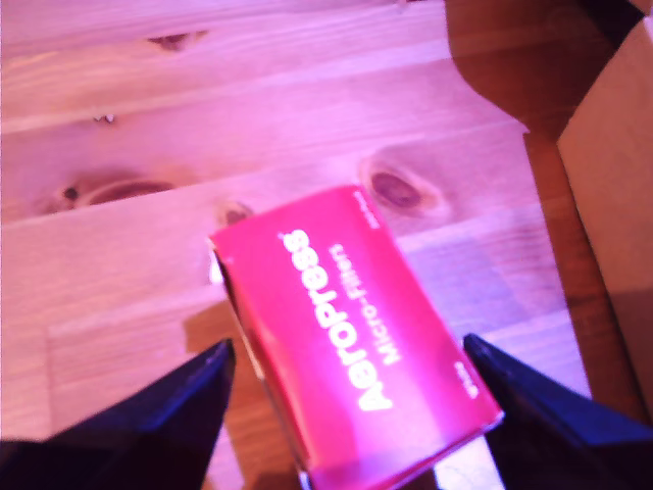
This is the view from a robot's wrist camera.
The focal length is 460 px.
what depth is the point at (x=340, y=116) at 8.4 in
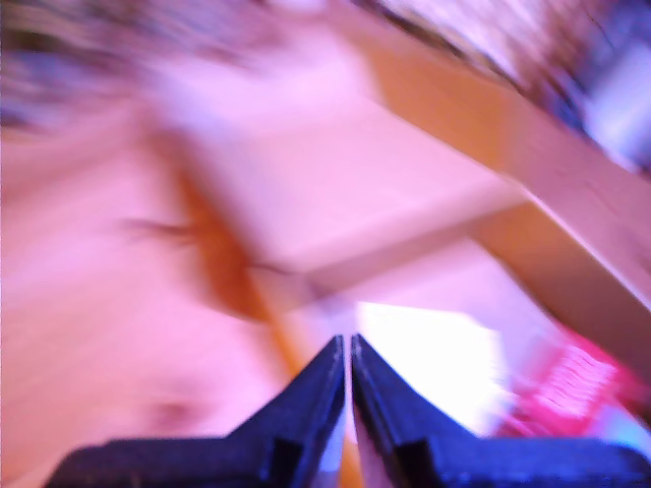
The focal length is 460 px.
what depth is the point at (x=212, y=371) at 11.4 in
